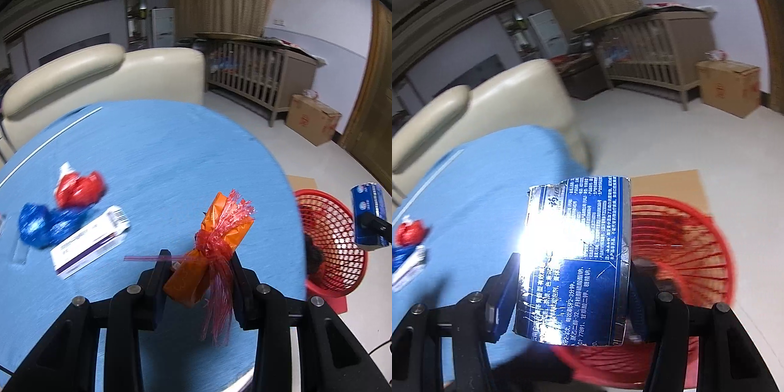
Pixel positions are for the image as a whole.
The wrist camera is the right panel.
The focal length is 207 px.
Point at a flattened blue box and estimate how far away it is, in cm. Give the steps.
Position in the image: (577, 257)
Opposite edges: (520, 255), (629, 264)
Size in pixels = sqrt((629 - 520)^2 + (264 - 255)^2) = 109 px
Real size: about 5.3 cm
Distance from the camera = focal length * real size / size in pixels = 207 * 5.3 / 109 = 10.1 cm
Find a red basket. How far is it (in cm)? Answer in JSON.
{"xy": [681, 251], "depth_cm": 29.0}
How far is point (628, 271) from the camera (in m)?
0.091
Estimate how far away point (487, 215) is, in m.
0.329
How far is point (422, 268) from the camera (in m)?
0.305
